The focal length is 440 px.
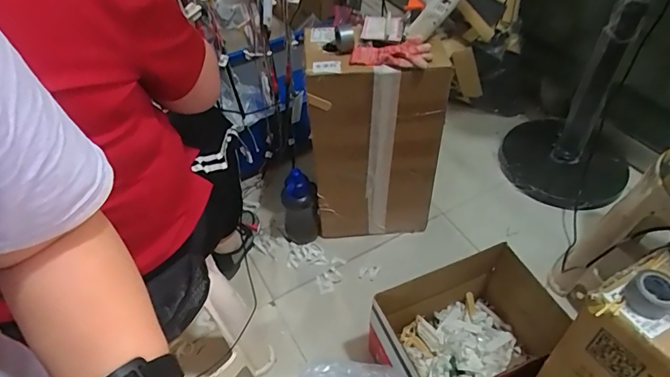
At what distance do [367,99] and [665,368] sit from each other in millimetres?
709

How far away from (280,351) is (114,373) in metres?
0.87

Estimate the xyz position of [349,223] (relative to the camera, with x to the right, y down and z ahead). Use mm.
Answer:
(42, 102, 1293)

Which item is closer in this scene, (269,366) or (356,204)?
(269,366)

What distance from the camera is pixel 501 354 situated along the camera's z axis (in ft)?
3.45

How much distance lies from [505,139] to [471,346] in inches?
36.74

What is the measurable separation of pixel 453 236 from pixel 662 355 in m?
0.83

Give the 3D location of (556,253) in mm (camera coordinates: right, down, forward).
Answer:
(690, 202, 1362)

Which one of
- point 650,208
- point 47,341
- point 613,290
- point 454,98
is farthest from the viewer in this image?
point 454,98

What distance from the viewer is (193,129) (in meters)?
0.99

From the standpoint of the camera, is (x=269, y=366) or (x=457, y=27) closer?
(x=269, y=366)

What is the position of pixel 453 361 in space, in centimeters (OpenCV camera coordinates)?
(27.9, 40.8, 103.8)

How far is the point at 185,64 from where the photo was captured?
0.57m

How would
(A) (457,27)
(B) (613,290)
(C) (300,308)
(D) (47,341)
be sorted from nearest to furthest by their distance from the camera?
1. (D) (47,341)
2. (B) (613,290)
3. (C) (300,308)
4. (A) (457,27)

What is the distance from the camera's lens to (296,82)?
1.33 m

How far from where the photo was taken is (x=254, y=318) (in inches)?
45.74

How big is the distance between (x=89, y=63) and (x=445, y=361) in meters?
0.94

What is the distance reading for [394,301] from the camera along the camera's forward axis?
1.01 metres

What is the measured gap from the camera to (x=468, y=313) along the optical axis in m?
1.14

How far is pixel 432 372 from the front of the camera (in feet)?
3.38

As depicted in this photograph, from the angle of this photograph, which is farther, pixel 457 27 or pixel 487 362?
pixel 457 27

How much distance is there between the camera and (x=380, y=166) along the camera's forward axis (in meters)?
1.18

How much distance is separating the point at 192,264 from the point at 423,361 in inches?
25.02
